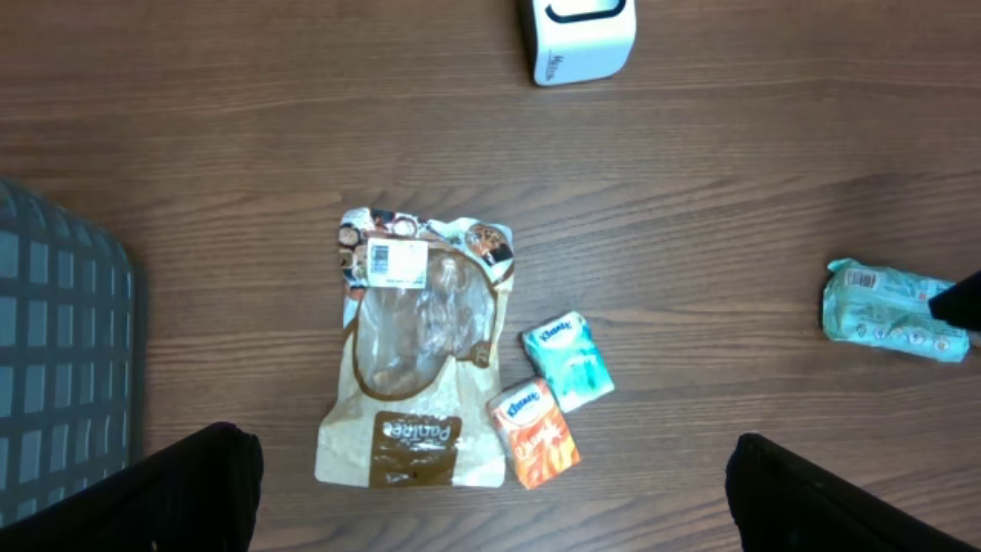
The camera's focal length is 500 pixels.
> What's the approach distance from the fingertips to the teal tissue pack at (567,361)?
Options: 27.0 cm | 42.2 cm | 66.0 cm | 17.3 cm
27.0 cm
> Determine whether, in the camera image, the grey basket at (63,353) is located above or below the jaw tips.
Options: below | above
above
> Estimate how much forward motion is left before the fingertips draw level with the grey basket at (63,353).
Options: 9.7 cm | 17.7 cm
17.7 cm
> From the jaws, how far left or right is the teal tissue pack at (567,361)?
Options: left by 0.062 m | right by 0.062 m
right by 0.062 m
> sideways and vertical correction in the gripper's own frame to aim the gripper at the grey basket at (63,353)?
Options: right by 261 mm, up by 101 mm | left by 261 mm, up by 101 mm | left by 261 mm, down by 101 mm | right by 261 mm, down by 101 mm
left by 261 mm, down by 101 mm
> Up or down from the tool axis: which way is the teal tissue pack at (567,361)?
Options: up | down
down
